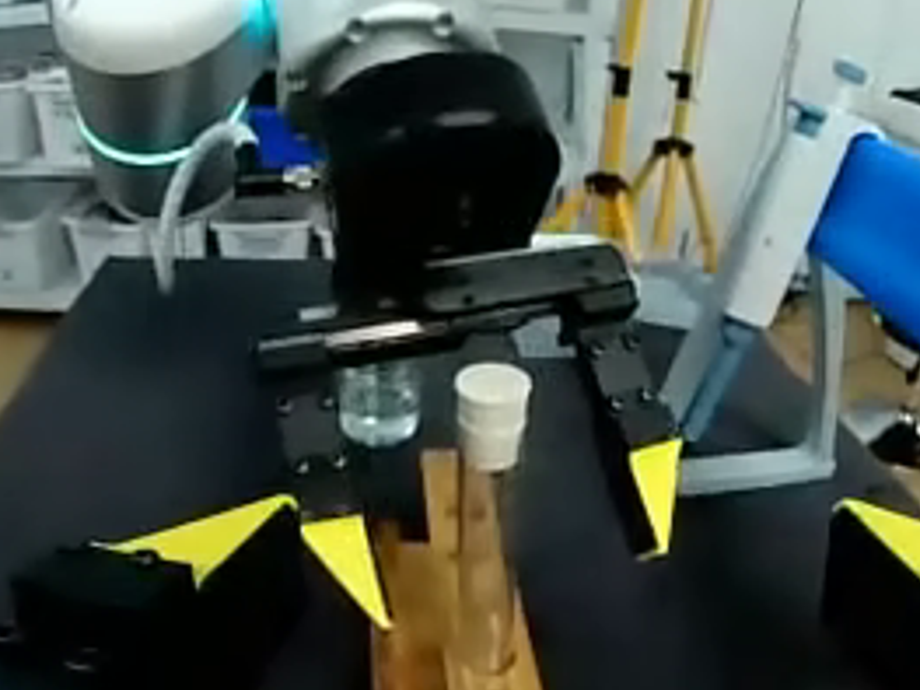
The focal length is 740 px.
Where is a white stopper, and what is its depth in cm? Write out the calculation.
Position in the image: (491, 394)
Edges: (493, 366), (493, 471)
Size in pixels = 471 - 366 = 105 px
True size ≈ 3.1 cm
Depth = focal length * true size / size in pixels = 740 * 3.1 / 105 = 21.8 cm
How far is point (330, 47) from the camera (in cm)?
26.4
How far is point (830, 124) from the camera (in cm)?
35.0
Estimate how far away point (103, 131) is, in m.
0.312
